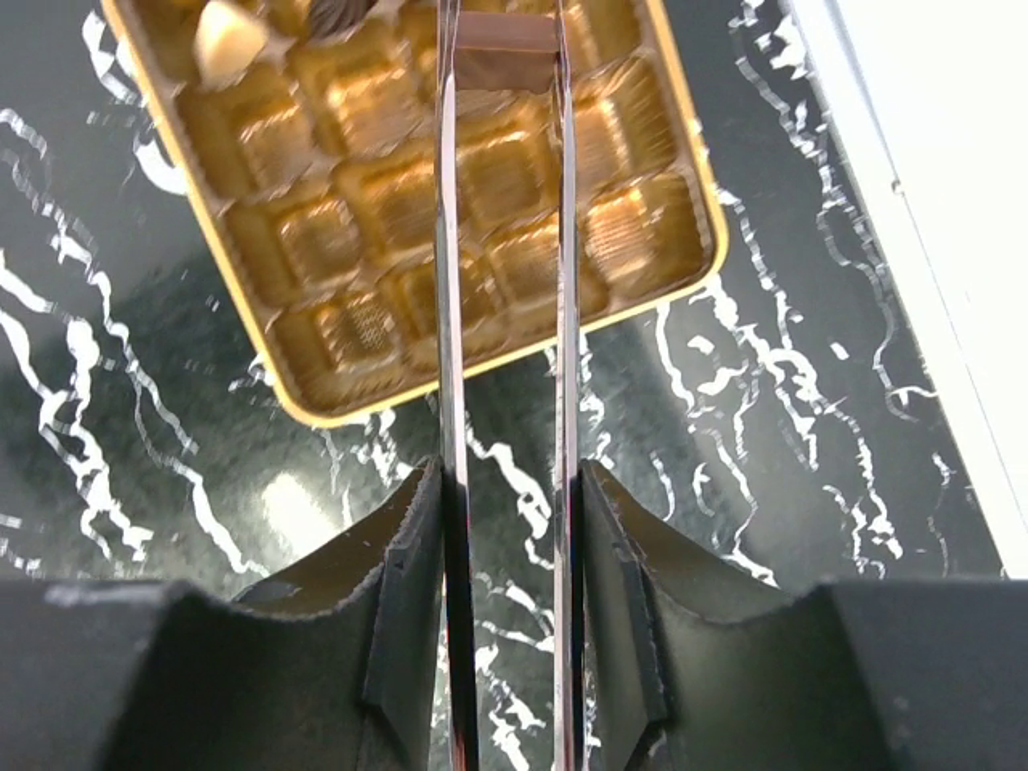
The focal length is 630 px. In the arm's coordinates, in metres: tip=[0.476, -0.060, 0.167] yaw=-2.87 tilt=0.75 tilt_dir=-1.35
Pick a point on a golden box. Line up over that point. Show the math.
Golden box: pixel (641, 211)
Spot straight below the gripper: (504, 392)
Gap right in the image ≈ 0.062 m
Gap up in the image ≈ 0.082 m
Image right, in the arm's axes = (cos(yaw), sin(yaw)) = (cos(-2.87), sin(-2.87)) = (-0.963, -0.268)
Image up, in the arm's axes = (-sin(yaw), cos(yaw)) = (0.268, -0.963)
Move = gap right × image right + gap up × image up = 0.062 × (-0.963, -0.268) + 0.082 × (0.268, -0.963) = (-0.038, -0.096) m
New position = tip + move = (0.476, -0.060) + (-0.038, -0.096) = (0.438, -0.156) m
Distance to move = √((-0.038)² + (-0.096)²) = 0.103 m
Lined up to begin with (within 0.02 m)? 0.103 ≥ 0.02, so no
